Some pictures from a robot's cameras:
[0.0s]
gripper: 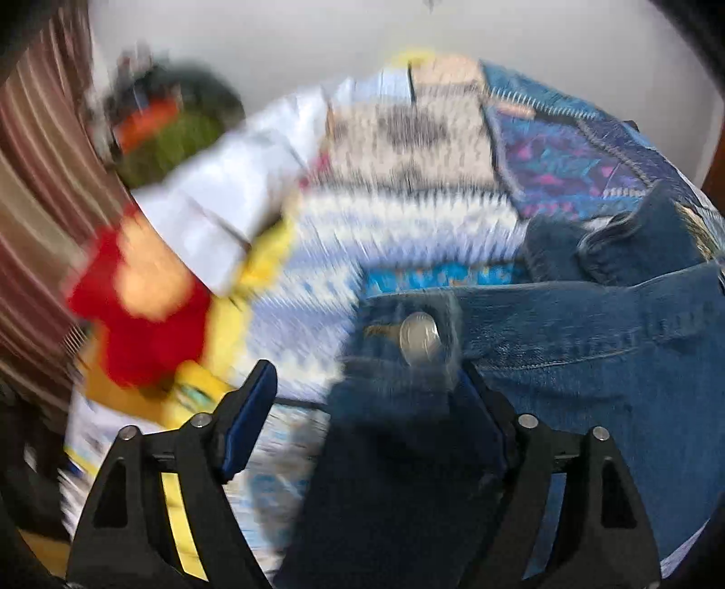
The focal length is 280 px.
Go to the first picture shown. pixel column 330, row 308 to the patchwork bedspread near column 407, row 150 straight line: 234 mm
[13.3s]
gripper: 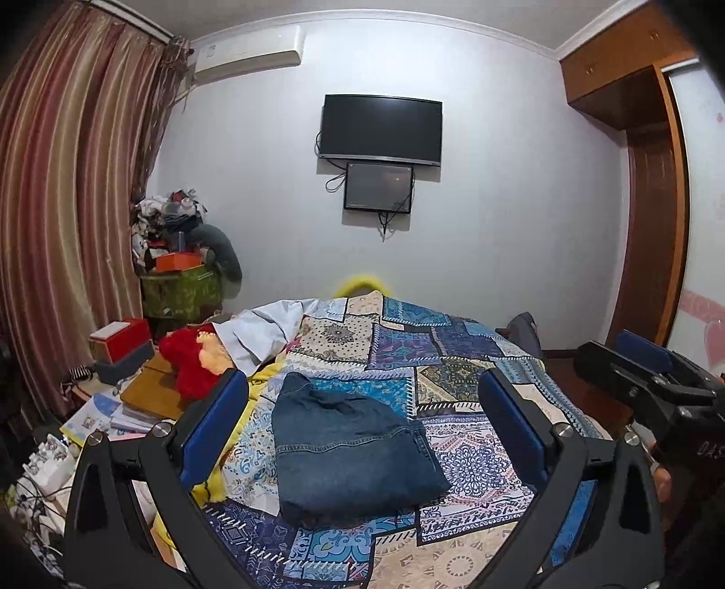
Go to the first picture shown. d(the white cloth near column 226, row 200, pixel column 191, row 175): 94 mm
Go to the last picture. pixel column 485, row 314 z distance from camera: 1790 mm
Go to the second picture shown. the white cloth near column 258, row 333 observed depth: 809 mm
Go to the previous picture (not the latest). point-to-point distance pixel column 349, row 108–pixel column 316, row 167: 132 mm
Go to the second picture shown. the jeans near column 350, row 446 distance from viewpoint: 392 mm
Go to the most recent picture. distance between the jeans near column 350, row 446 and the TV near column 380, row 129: 1628 mm
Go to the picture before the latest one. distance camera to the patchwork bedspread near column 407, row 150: 313 mm
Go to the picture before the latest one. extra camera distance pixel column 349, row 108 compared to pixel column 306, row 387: 182 mm
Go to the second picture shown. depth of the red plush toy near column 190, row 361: 583 mm
